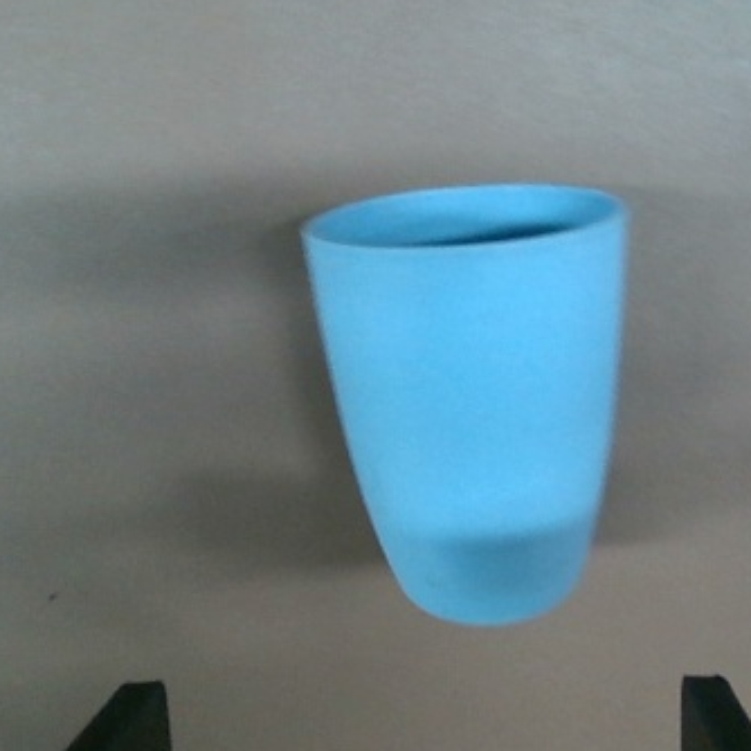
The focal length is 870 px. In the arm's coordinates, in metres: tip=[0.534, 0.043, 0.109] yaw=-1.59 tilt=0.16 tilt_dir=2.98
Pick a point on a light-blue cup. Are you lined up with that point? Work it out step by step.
Light-blue cup: at (471, 302)
Going straight down, the gripper lands at: (444, 554)
Error right in the picture ≈ 0.008 m
Error up in the picture ≈ 0.066 m
Picture right, in the arm's axes = (cos(yaw), sin(yaw)) = (cos(-1.59), sin(-1.59)) = (-0.019, -1.000)
Picture up, in the arm's axes = (-sin(yaw), cos(yaw)) = (1.000, -0.019)
Move = error right × picture right + error up × picture up = 0.008 × (-0.019, -1.000) + 0.066 × (1.000, -0.019) = (0.066, -0.009) m
Goal = tip + move = (0.534, 0.043) + (0.066, -0.009) = (0.600, 0.034) m
Length of the move = √(0.066² + (-0.009)²) = 0.067 m
Lined up (within 0.02 m)? 0.067 ≥ 0.02, so no
